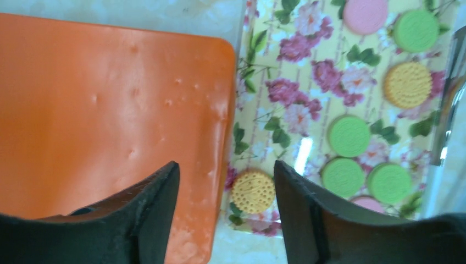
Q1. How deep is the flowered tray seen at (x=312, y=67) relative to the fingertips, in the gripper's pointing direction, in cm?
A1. In the gripper's forward direction, the gap from the tips to the flowered tray seen at (x=312, y=67) measures 14.1 cm.

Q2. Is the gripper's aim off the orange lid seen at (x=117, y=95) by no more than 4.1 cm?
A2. No

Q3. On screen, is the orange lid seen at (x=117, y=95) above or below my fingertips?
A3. In the photo, the orange lid seen at (x=117, y=95) is above the fingertips.

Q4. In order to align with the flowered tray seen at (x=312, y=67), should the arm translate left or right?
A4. In this image, the flowered tray seen at (x=312, y=67) sits on the gripper's right.

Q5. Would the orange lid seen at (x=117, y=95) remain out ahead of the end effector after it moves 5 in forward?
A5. No

